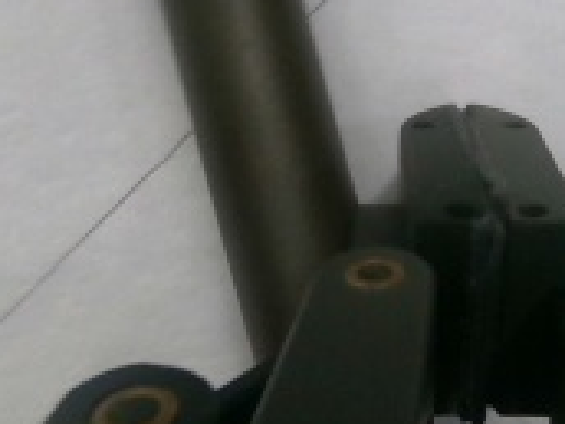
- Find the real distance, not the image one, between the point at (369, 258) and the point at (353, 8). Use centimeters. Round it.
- roughly 5 centimeters
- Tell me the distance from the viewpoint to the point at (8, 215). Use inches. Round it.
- roughly 4 inches
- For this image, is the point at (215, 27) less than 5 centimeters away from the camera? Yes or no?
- no
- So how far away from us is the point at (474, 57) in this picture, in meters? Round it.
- roughly 0.11 meters
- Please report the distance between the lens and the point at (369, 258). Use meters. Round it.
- roughly 0.08 meters
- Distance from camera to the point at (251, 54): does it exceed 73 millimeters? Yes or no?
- yes
